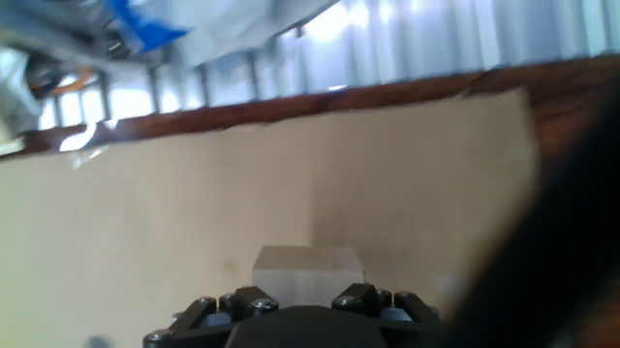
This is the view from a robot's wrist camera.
Question: How far is the point at 408,97 from where the picture was taken?
A: 127 millimetres
B: 78 millimetres
C: 206 millimetres
D: 334 millimetres
Answer: D

Question: Along the viewing direction, how far away is the point at 134,37?
A: 287 millimetres
B: 591 millimetres
Answer: A

Question: Find the distance between the point at 482,163 and the camera.
A: 221 millimetres
B: 327 millimetres
Answer: B

Question: In this picture, how far from the camera is the point at 464,282?
A: 128 millimetres
B: 80 millimetres
C: 327 millimetres
D: 205 millimetres
Answer: C

Question: how far between the point at 9,124 and the point at 433,187
A: 653 millimetres
B: 461 millimetres
C: 325 millimetres
D: 925 millimetres
Answer: C

Question: Depth of the point at 433,187 from the viewer?
A: 328 millimetres
B: 224 millimetres
Answer: A

Question: How far does the camera sit from the point at 399,65?
A: 699 millimetres
B: 337 millimetres
C: 234 millimetres
D: 485 millimetres
Answer: B

Question: Please determine how far apart the point at 408,97 and the point at 464,282 are.
A: 72 millimetres
B: 146 millimetres
Answer: B

